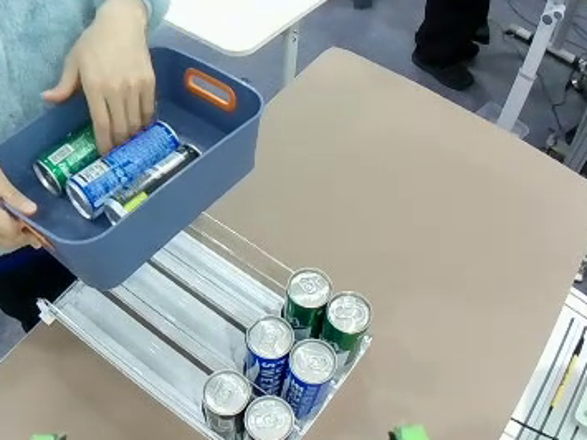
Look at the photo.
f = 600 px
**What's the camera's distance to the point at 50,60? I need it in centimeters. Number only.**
68.6

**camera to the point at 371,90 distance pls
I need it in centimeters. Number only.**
108.6

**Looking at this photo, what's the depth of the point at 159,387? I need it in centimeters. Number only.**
72.1

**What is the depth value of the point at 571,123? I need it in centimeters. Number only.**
247.7

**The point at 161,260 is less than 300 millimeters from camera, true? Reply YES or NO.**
NO

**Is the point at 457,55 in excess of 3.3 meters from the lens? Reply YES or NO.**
NO

